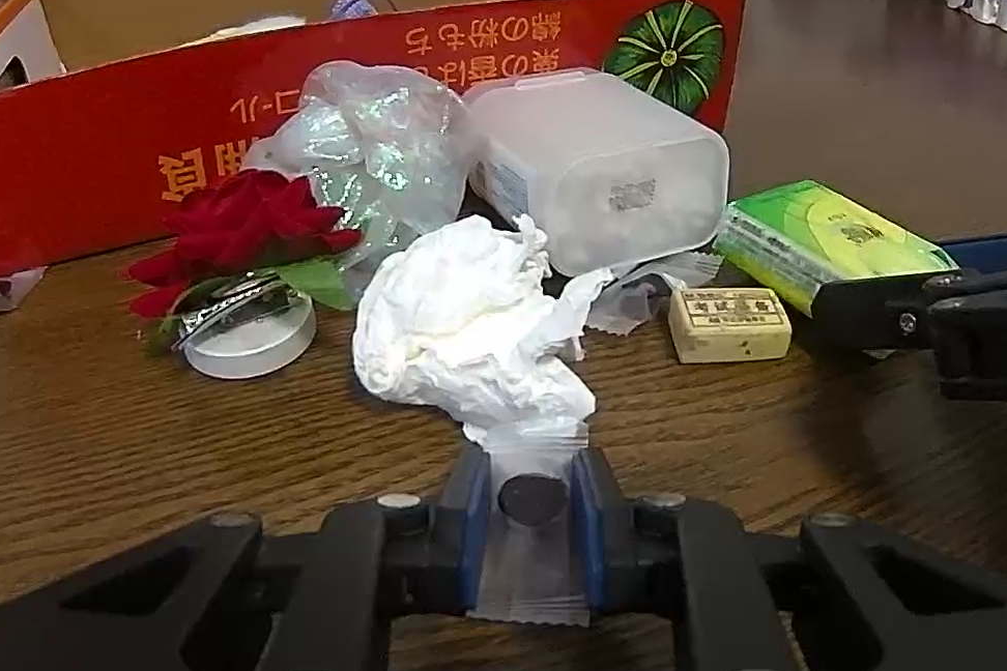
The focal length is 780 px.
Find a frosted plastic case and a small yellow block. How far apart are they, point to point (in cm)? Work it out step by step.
Frosted plastic case: at (598, 168), depth ~ 22.1 cm
Small yellow block: at (729, 325), depth ~ 20.7 cm
Difference across the image ~ 5.7 cm
Depth difference = 22.1 - 20.7 = 1.4 cm
Total distance = sqrt(difference across the image**2 + depth difference**2) = sqrt(5.7**2 + 1.4**2) = 5.9 cm
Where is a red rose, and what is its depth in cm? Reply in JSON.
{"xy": [261, 230], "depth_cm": 18.4}
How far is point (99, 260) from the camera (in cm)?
25.0
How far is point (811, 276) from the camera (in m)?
0.21
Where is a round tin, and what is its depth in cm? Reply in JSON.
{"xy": [253, 345], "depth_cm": 19.8}
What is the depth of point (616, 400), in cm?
19.9
